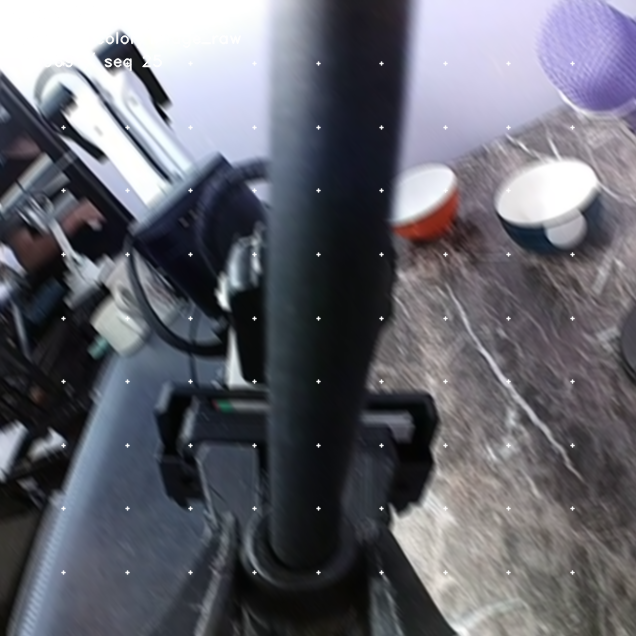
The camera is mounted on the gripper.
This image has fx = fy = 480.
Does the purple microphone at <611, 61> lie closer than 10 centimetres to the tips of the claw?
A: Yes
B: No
B
